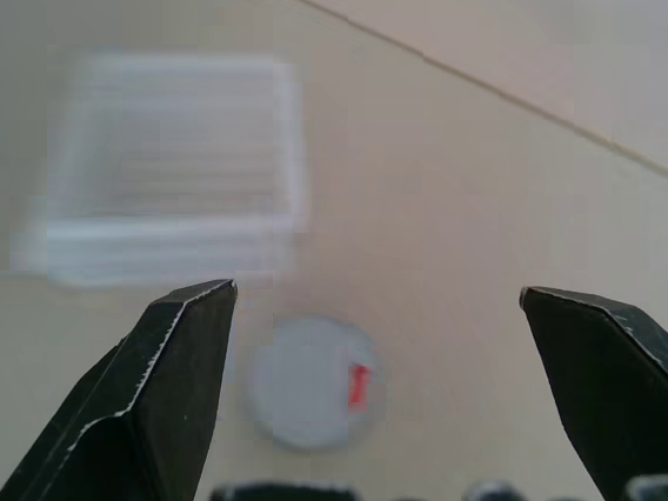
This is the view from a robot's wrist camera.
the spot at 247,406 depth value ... 0.148 m
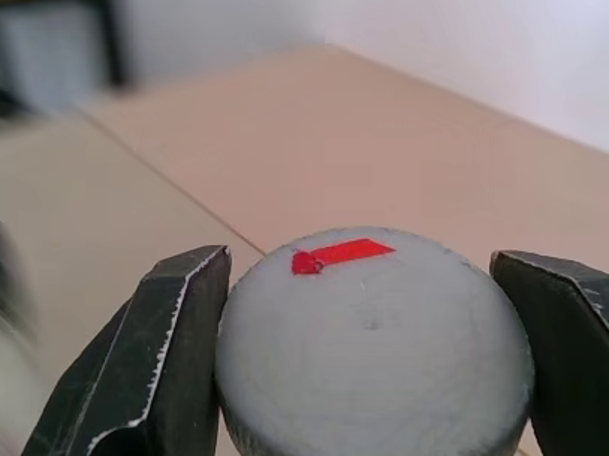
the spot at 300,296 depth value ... 0.091 m
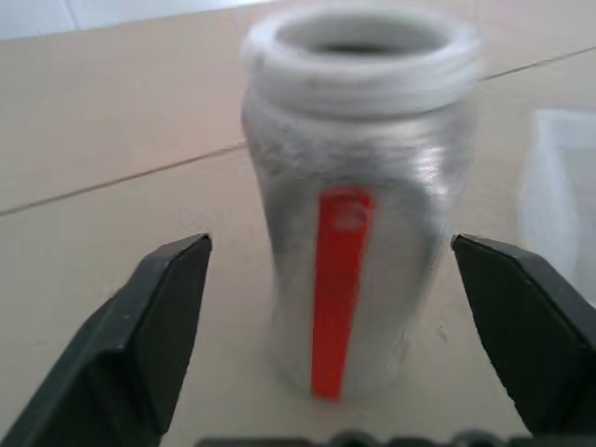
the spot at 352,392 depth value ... 0.117 m
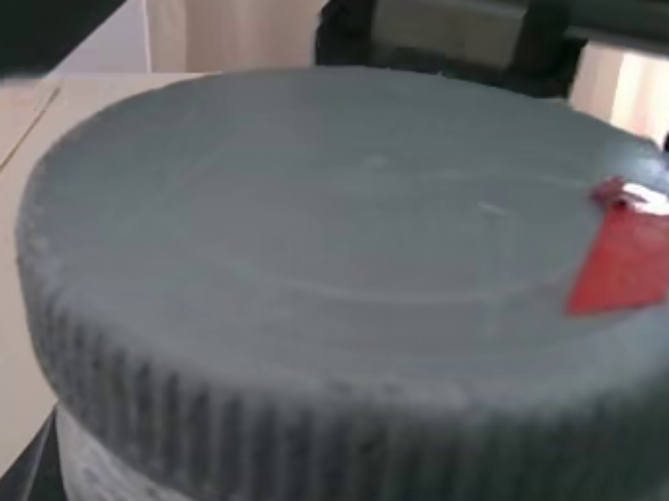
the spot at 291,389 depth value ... 0.049 m
